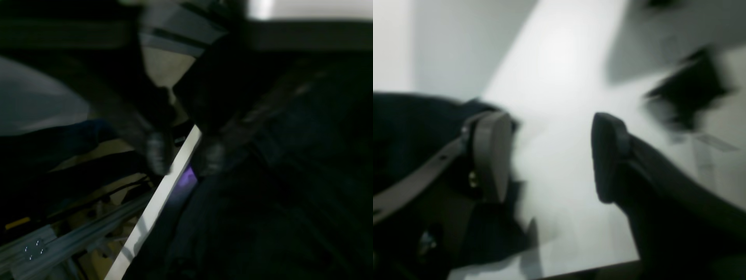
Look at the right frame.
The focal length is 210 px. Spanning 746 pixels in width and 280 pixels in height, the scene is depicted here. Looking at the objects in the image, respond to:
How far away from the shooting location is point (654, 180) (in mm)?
69

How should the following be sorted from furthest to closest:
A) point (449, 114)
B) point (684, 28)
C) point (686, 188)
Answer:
point (684, 28) → point (449, 114) → point (686, 188)

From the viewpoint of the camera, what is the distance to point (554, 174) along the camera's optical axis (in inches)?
9.19

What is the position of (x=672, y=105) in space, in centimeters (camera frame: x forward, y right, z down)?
(26.3, 13.5, -4.2)

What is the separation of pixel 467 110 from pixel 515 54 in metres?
0.086

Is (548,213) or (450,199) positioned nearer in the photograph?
(450,199)

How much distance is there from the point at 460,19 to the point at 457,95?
8.3 centimetres

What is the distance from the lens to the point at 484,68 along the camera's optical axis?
22.5 cm

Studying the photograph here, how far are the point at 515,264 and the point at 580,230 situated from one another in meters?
0.076

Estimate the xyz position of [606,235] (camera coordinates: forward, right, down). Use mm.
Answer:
(242, 53, 107)

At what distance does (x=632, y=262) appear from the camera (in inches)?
9.61

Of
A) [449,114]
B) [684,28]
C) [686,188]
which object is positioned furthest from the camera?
[684,28]

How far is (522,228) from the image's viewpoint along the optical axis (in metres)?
0.216

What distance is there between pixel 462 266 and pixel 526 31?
0.836ft

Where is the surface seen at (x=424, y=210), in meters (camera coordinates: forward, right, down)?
(0.062, -0.041, 0.021)

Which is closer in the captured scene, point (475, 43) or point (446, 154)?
point (446, 154)

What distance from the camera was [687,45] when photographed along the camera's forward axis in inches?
10.92

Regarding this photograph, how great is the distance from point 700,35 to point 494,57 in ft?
0.863

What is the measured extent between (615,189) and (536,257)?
0.582 ft

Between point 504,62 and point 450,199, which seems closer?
point 450,199

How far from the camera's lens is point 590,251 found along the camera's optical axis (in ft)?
0.777

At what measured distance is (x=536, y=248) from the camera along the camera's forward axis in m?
0.225

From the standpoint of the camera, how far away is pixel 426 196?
6.3 cm
